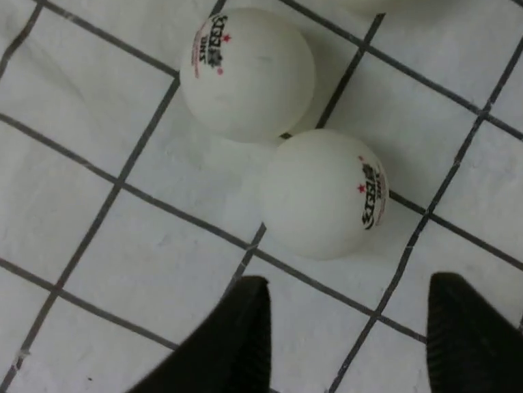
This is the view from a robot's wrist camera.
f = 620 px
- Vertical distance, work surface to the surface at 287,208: 32 millimetres
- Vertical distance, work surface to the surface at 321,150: 33 millimetres
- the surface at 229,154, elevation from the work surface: 0 millimetres
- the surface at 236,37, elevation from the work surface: 36 millimetres
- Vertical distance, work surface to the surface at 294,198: 34 millimetres
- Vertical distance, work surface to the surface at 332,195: 38 millimetres
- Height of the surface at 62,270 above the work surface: 0 millimetres
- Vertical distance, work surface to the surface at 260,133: 28 millimetres
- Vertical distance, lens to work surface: 208 millimetres
